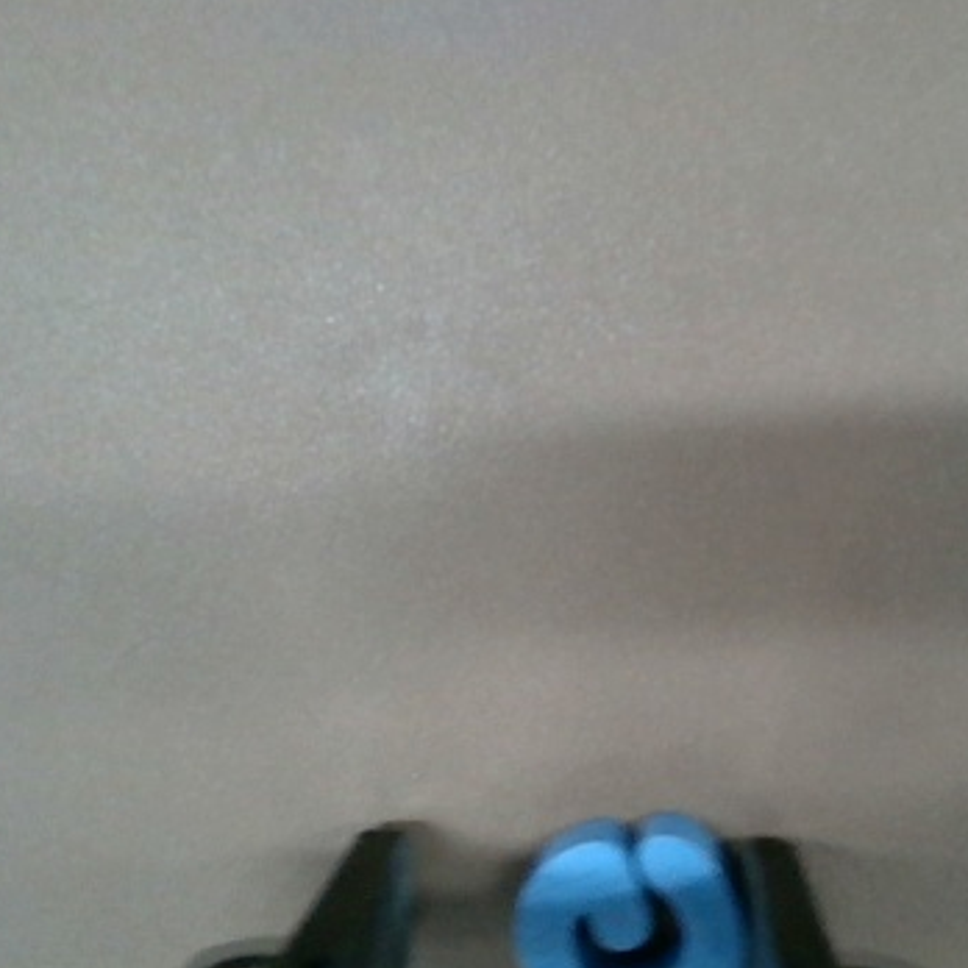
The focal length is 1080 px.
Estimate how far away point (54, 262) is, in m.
0.151
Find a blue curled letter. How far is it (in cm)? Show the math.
Pixel: (627, 919)
Edges: (515, 945), (742, 925)
Apparent size = sqrt((742 - 515)^2 + (945 - 925)^2) = 228 px
Physical size ≈ 3.1 cm
Distance = focal length * physical size / apparent size = 1080 * 3.1 / 228 = 14.7 cm
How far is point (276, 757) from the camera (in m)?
0.157
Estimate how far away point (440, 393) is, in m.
0.150
